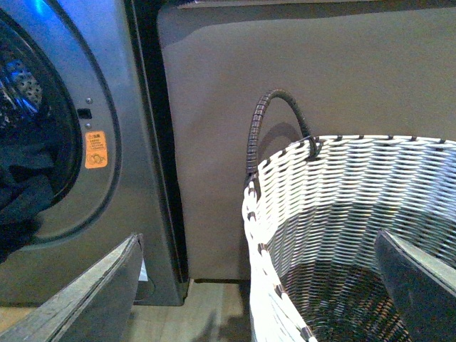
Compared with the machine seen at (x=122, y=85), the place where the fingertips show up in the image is lower.
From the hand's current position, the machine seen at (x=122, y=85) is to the left.
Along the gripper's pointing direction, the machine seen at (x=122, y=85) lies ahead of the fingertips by 12 inches.
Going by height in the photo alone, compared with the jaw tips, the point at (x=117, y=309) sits lower.
